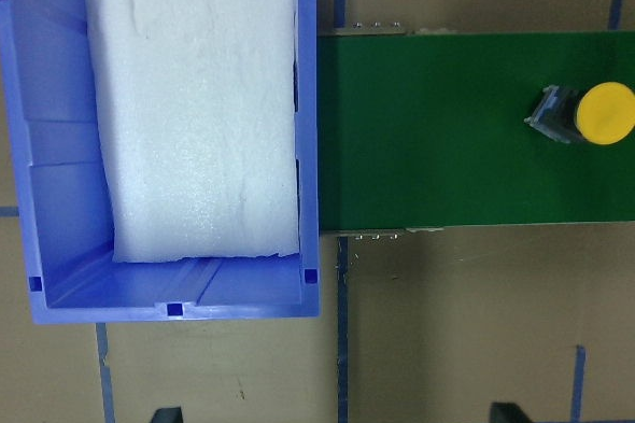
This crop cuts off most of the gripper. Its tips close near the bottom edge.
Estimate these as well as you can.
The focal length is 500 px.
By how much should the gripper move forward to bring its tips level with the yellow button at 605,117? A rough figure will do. 18 centimetres.
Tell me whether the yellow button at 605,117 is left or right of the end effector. Right.
